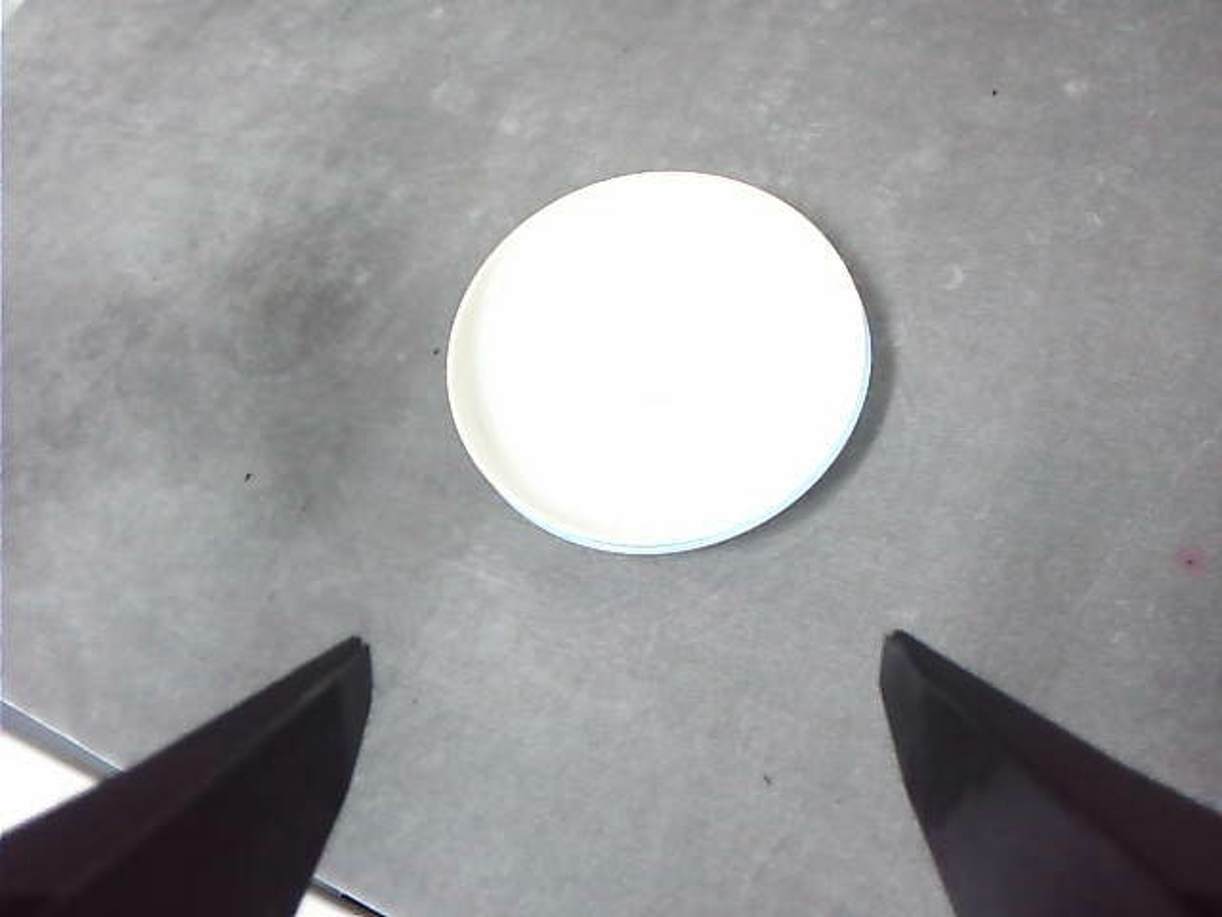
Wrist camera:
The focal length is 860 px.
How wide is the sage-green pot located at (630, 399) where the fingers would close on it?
I can't find the sage-green pot in this picture.
